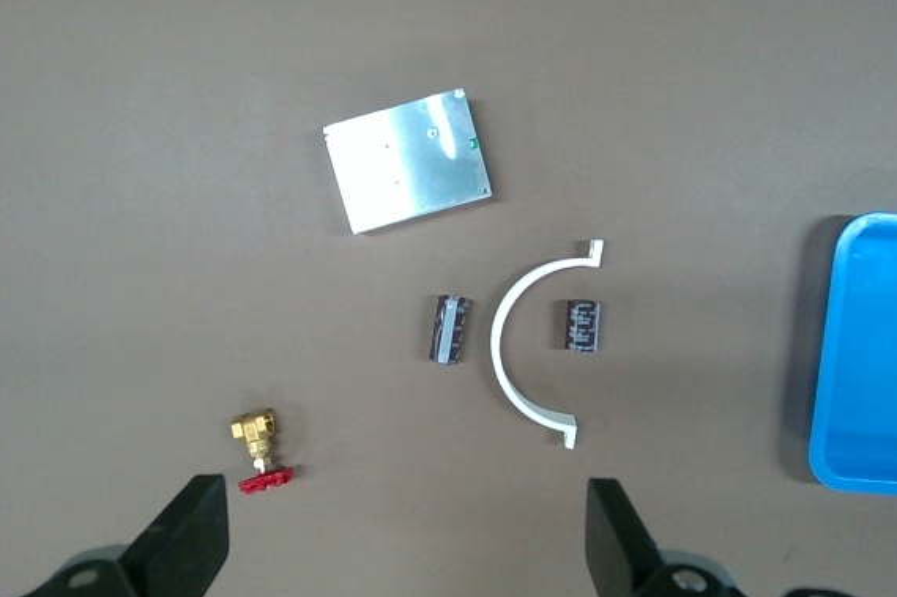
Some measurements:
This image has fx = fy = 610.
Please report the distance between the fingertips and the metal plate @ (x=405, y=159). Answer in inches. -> 16.5 inches away.
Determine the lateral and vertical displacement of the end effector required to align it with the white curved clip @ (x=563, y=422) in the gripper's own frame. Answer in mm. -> The sideways and vertical offset from the gripper's axis to the white curved clip @ (x=563, y=422) is 122 millimeters right and 108 millimeters down.
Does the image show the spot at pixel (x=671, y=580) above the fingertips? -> No.
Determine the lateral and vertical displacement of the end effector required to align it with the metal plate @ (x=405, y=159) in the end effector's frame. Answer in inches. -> In the gripper frame, pointing the fingers straight at the metal plate @ (x=405, y=159) calls for a shift of 1.0 inches left and 5.4 inches up.
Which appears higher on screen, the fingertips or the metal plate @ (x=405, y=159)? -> The metal plate @ (x=405, y=159) is higher in the picture.
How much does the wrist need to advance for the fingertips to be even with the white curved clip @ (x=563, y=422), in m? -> About 0.406 meters.
